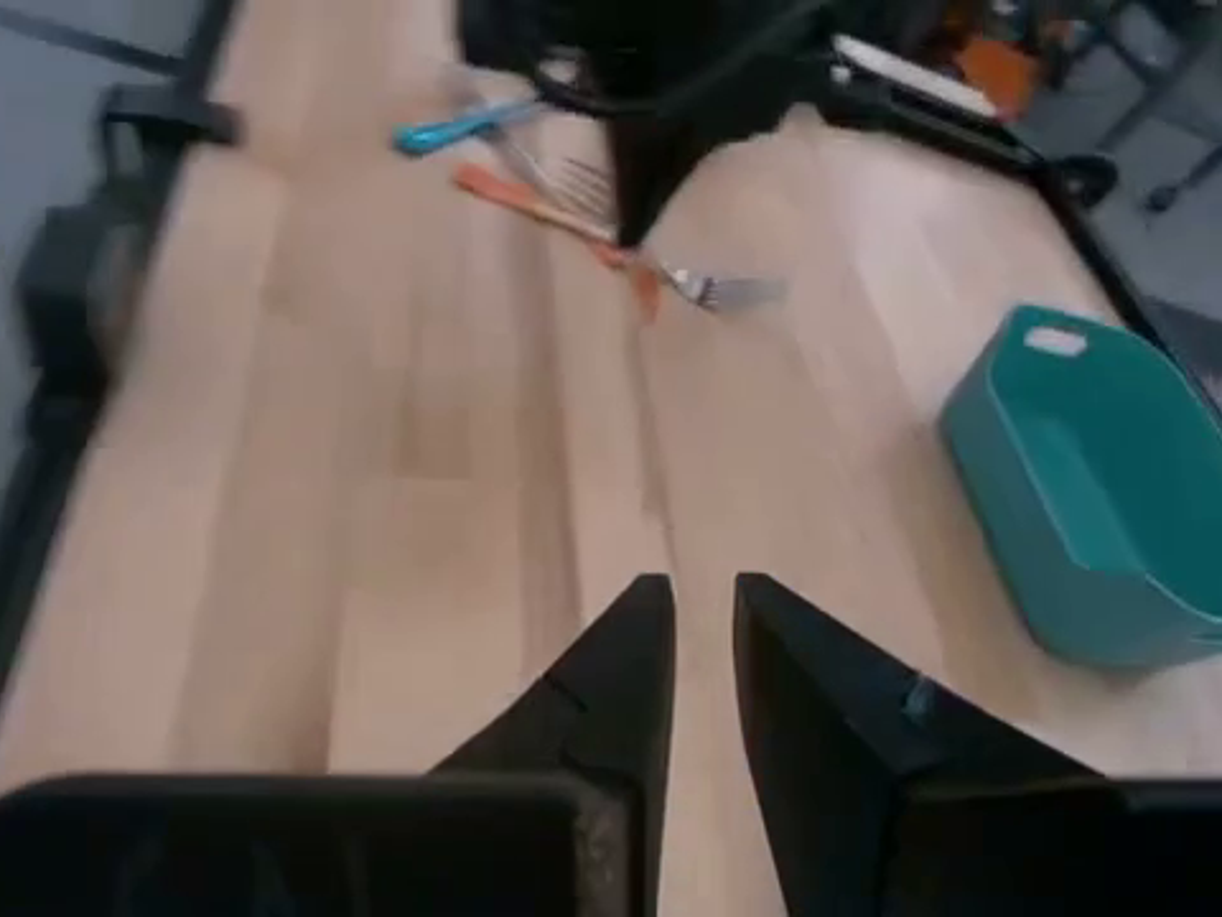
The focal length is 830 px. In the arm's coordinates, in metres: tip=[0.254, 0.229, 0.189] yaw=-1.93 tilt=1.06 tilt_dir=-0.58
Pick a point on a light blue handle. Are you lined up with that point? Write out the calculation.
Light blue handle: pixel (421, 138)
Going straight down, the gripper lands at: (423, 889)
Offset right in the image ≈ -0.059 m
Offset up in the image ≈ 0.386 m
Image right, in the arm's axes = (cos(yaw), sin(yaw)) = (cos(-1.93), sin(-1.93)) = (-0.352, -0.936)
Image up, in the arm's axes = (-sin(yaw), cos(yaw)) = (0.936, -0.352)
Move = offset right × image right + offset up × image up = -0.059 × (-0.352, -0.936) + 0.386 × (0.936, -0.352) = (0.382, -0.081) m
New position = tip + move = (0.254, 0.229) + (0.382, -0.081) = (0.636, 0.148) m
Length of the move = √(0.382² + (-0.081)²) = 0.390 m
Lined up (within 0.02 m)? 0.390 ≥ 0.02, so no
